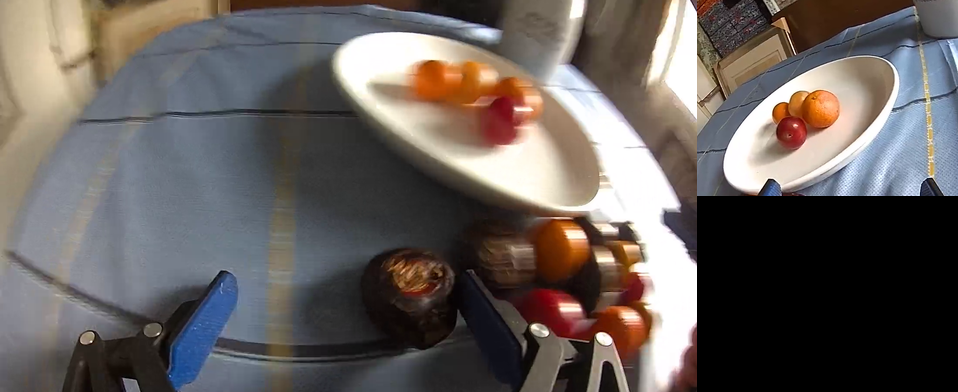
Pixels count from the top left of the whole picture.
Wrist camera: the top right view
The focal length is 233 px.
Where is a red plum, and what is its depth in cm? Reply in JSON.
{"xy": [792, 132], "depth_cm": 26.2}
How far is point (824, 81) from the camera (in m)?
0.382
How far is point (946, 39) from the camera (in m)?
0.354
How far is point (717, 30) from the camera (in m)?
1.356
